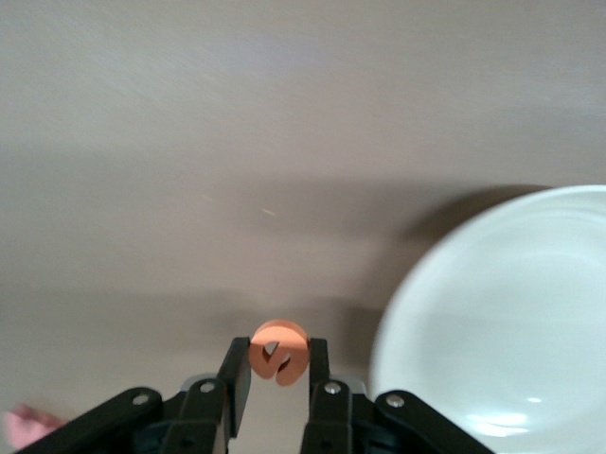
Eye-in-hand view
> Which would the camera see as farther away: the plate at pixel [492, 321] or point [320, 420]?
The plate at pixel [492, 321].
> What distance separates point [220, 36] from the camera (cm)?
17.6 centimeters.
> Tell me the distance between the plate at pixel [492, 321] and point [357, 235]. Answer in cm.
9.3 centimeters.
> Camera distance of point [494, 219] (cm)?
18.1 centimeters.
